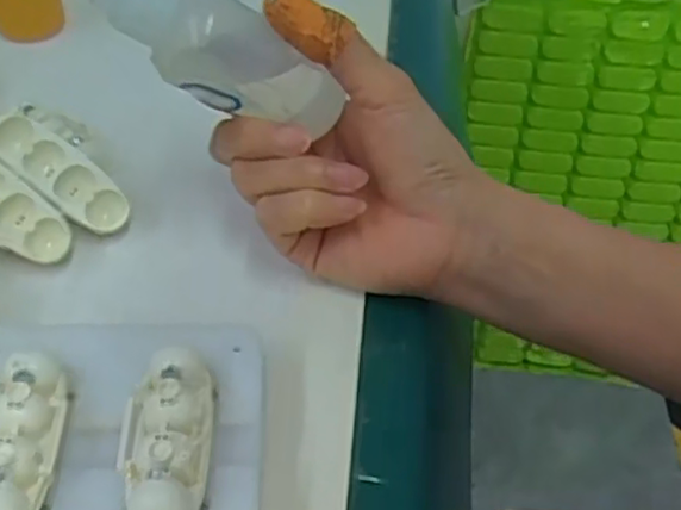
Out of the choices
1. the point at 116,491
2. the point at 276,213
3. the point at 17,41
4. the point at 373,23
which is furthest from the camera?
the point at 373,23

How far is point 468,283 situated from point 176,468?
13.3 centimetres

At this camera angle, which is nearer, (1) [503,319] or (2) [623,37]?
(1) [503,319]

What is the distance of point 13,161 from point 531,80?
0.821 m

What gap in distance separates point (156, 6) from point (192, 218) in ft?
0.330

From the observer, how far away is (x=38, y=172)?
0.353 meters

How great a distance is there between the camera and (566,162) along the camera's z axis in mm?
1108

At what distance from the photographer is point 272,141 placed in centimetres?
31.0

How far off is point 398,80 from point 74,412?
0.161 m

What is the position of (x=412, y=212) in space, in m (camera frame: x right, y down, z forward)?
(0.027, -0.016, 0.312)

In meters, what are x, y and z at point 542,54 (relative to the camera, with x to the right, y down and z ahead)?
(0.247, -0.245, 1.018)

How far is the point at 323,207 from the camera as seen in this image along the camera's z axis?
1.004 feet

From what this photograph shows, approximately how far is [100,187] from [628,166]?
89.3 centimetres

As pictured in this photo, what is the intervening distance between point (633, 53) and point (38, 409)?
926mm

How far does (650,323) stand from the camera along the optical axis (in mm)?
341

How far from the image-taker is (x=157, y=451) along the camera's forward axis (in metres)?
0.248

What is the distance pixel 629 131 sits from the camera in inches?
42.32

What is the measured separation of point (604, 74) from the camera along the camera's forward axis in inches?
40.59

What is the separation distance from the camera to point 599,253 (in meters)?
0.336

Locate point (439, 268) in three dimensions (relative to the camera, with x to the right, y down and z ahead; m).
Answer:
(0.037, 0.005, 0.316)

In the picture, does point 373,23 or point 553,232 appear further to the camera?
point 373,23

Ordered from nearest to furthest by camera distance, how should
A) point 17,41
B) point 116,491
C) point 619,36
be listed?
point 116,491 → point 17,41 → point 619,36
